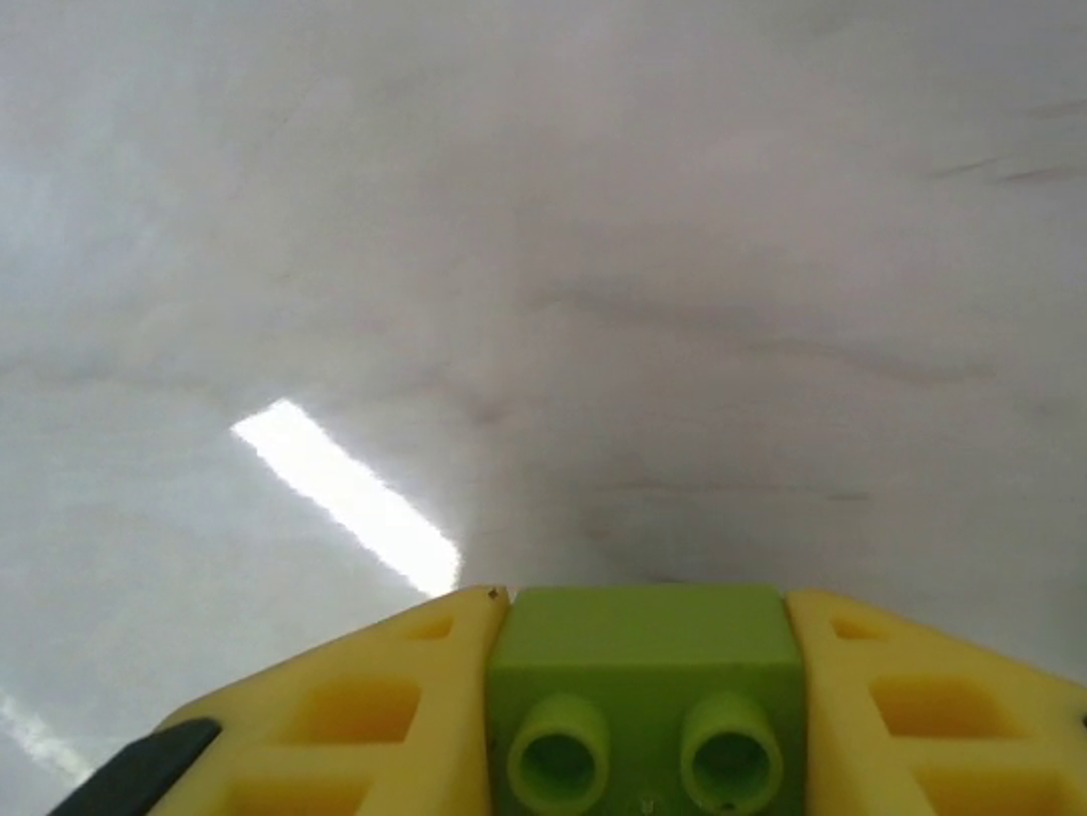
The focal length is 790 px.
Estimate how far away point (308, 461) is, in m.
0.11
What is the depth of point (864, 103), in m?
0.11
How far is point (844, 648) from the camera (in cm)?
7.4
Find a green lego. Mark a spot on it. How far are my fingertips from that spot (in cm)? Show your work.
Where the fingertips would meet: pixel (646, 634), depth ≈ 9.3 cm
Green lego: pixel (654, 700), depth ≈ 7.3 cm
Forward = object depth − fingertip depth = 7.3 − 9.3 = -2.0 cm
Right of the fingertips ≈ 0.0 cm
Down from the fingertips ≈ -0.1 cm
Distance = √(forward² + right² + down²) = √((-2.0)² + 0.0² + (-0.1)²) = 2.0 cm
